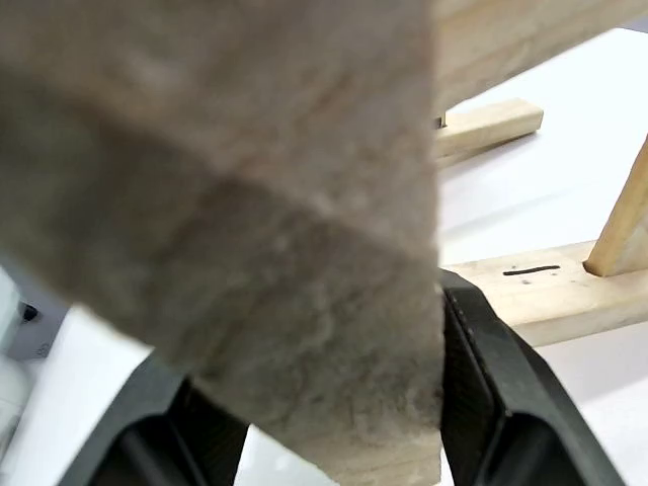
What's the distance to the seat board at [284, 232] from the camera position? Use centimeters. Format: JSON
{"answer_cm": 4.6}
How far is the seat board at [284, 232] located from the crossbar at [546, 288]? Use centimeters. Format: JSON
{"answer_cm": 13.9}
What is the depth value of the point at [325, 470]? Use centimeters. Format: JSON
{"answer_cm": 7.3}
Q: distance between the point at [542, 300] and the point at [490, 227]? Use centimeters. Format: JSON
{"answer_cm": 7.5}
Give the depth of the crossbar at [546, 288] relative to the camera. Use centimeters. Format: JSON
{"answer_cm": 13.8}
